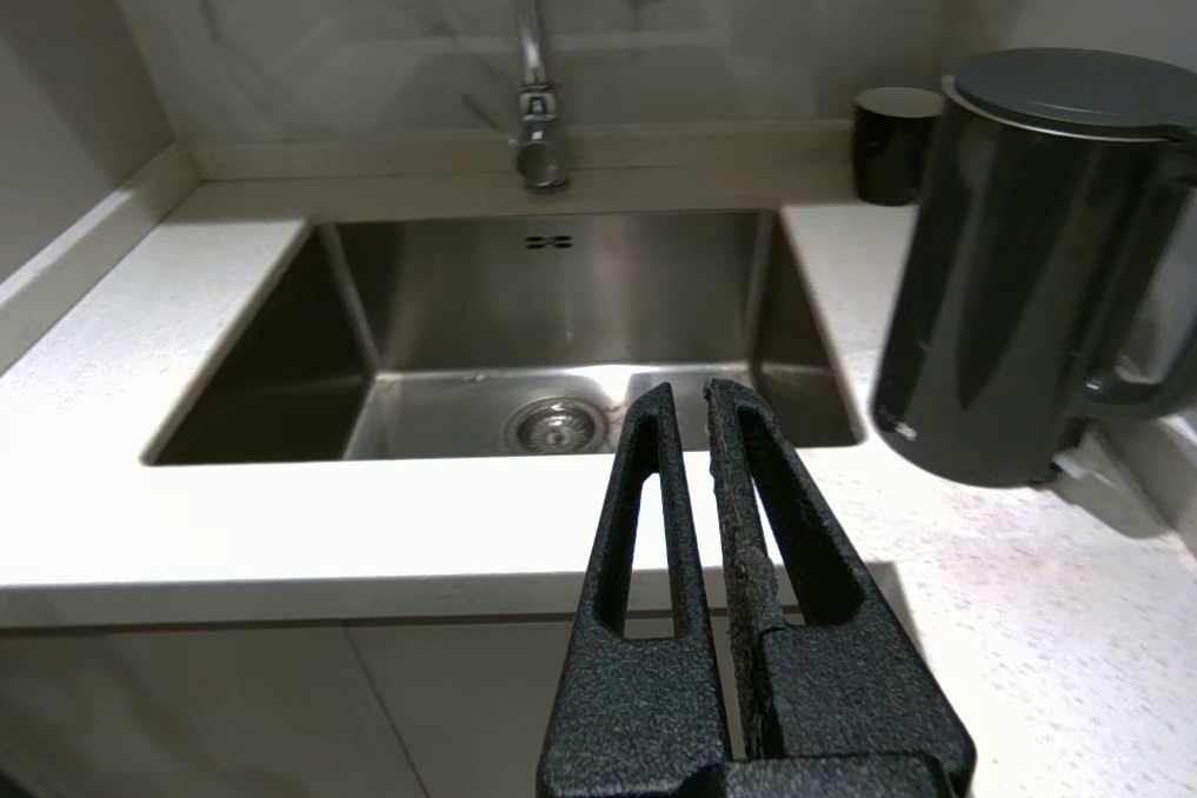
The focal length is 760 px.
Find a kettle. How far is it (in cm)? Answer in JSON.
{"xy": [1082, 137], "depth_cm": 34.6}
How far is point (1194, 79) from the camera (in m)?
0.380
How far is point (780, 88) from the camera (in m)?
0.819
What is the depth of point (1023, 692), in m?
0.373
